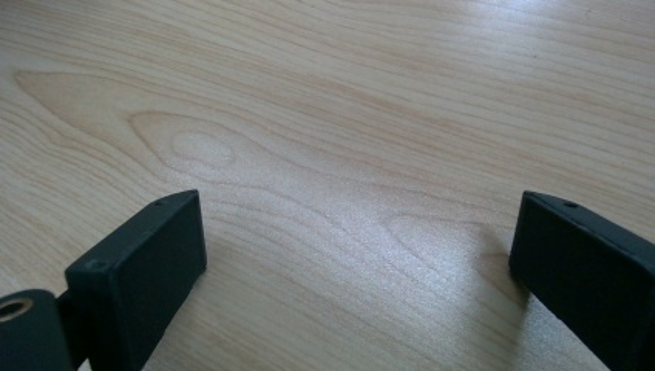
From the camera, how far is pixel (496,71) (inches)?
5.3 inches
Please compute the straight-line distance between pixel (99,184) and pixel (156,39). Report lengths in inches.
2.7 inches
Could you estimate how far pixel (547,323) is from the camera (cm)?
9.2 centimeters
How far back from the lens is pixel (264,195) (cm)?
11.0 centimeters
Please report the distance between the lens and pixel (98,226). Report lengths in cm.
10.5 centimeters
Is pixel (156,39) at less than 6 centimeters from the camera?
no
